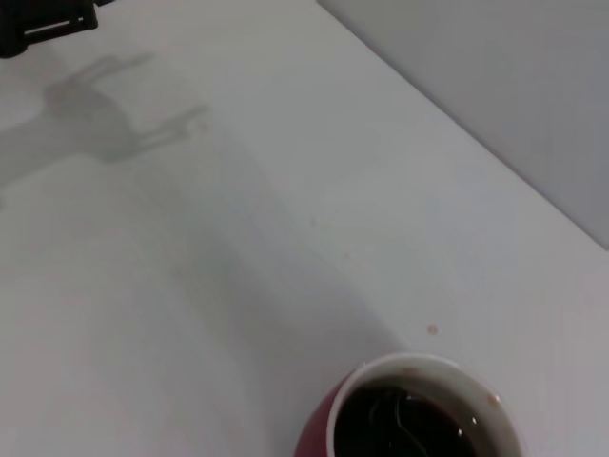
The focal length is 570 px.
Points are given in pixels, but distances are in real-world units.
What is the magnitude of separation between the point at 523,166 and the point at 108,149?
29.1 centimetres

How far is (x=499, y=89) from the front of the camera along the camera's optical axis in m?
0.396

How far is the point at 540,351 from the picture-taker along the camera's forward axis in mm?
350

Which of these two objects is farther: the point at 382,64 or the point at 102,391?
the point at 382,64

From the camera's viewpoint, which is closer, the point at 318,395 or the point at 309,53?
the point at 318,395

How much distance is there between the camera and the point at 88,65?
0.433 m

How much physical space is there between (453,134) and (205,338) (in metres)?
0.250

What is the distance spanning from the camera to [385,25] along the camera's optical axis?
0.468 meters

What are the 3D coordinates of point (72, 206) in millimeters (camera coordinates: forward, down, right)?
(360, -15, -148)

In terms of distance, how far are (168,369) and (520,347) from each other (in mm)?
207

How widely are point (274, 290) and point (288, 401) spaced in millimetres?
67

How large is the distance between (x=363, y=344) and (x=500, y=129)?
0.630 ft

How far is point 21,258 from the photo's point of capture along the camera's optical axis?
0.335 meters

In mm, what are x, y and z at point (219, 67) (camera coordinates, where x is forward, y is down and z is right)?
(454, -128, -72)

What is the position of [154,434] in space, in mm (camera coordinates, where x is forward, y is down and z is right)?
(290, 102, -78)

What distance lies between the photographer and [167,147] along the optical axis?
400 millimetres

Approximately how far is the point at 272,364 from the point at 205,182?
135 mm

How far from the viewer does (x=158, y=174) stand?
385 millimetres

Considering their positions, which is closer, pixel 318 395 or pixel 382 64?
pixel 318 395

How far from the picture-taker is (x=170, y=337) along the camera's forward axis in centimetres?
32.1

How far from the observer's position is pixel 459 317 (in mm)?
355
